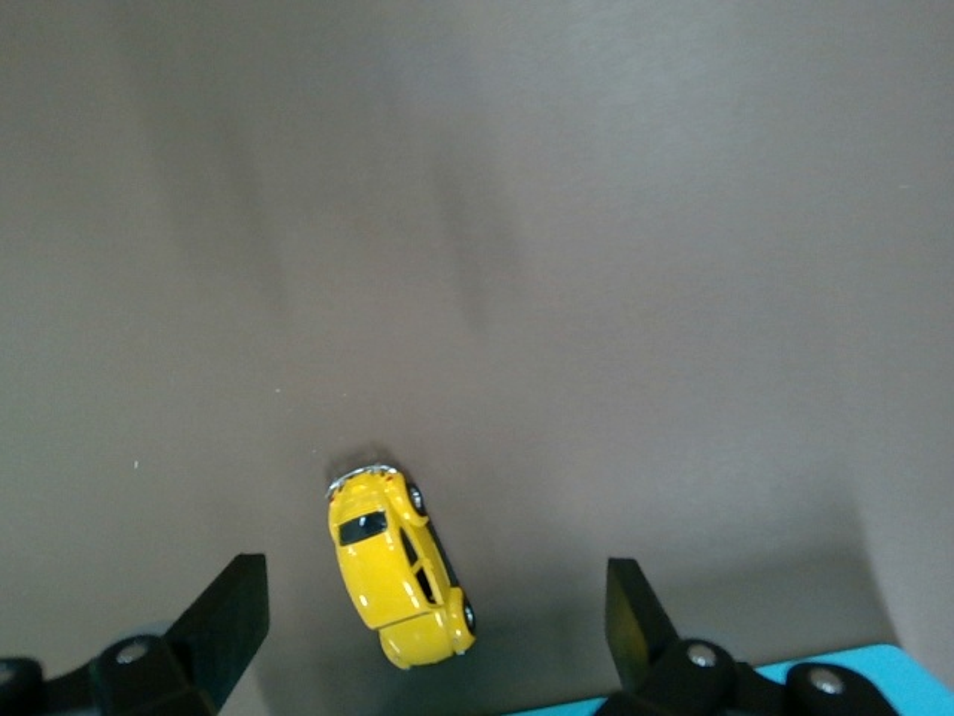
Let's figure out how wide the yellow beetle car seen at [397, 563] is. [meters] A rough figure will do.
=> Around 0.05 m
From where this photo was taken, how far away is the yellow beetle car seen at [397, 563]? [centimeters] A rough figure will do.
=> Around 27 cm
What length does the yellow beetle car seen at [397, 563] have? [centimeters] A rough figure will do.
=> Around 10 cm
